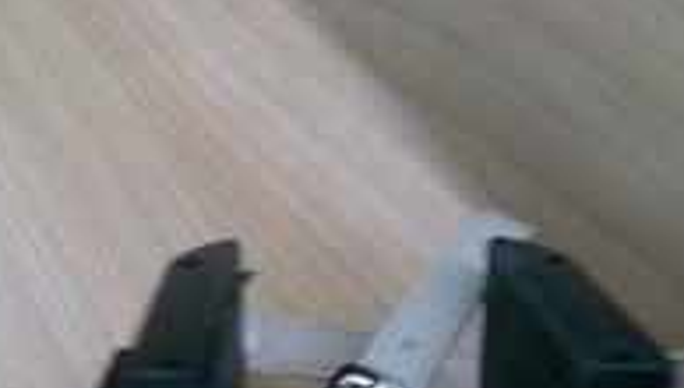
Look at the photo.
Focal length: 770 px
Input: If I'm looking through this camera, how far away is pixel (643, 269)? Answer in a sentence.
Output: The distance between the camera and pixel (643, 269) comes out to 166 millimetres.
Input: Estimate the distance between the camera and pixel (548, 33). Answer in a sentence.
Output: Pixel (548, 33) is at a depth of 185 millimetres.
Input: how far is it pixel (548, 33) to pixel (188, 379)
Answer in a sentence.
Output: A string stretched from pixel (548, 33) to pixel (188, 379) would measure 140 millimetres.
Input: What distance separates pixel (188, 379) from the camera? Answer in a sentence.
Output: Seen from the camera, pixel (188, 379) lies at a depth of 72 millimetres.
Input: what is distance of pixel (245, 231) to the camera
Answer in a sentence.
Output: Pixel (245, 231) is at a depth of 171 millimetres.
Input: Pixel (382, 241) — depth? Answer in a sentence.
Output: Seen from the camera, pixel (382, 241) lies at a depth of 169 millimetres.
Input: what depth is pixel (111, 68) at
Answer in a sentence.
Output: Pixel (111, 68) has a depth from the camera of 185 millimetres.
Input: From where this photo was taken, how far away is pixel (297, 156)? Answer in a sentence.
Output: The distance from the camera to pixel (297, 156) is 176 millimetres.
